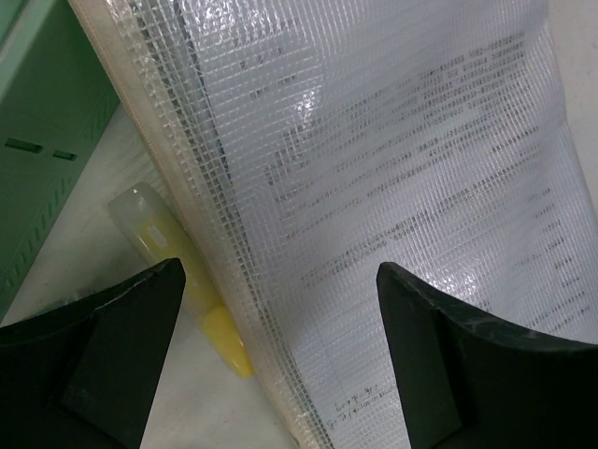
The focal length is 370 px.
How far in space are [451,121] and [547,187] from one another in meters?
0.084

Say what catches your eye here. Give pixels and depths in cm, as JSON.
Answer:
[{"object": "yellow highlighter", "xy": [193, 276], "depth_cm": 18.7}, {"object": "pouch", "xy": [391, 158], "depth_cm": 18.7}]

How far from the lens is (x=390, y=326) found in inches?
5.17

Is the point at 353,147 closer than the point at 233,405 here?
Yes

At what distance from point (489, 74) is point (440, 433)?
0.631ft

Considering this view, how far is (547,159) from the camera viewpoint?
225 mm

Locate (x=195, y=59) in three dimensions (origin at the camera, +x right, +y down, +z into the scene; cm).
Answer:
(-3.0, -5.3, 11.4)

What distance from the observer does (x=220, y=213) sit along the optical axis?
14.4 cm

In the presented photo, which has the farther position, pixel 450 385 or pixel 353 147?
pixel 353 147

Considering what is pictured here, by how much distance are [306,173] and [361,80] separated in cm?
4.7

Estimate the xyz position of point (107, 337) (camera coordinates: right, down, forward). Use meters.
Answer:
(-0.047, 0.028, 0.093)

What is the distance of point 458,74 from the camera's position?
0.192 metres

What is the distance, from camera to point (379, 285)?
0.149 metres

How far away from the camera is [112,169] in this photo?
185mm

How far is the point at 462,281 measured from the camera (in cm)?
21.4

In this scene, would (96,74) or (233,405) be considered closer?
(96,74)

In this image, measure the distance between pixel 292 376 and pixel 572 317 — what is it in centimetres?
19.1

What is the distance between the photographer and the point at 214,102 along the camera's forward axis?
0.123 meters
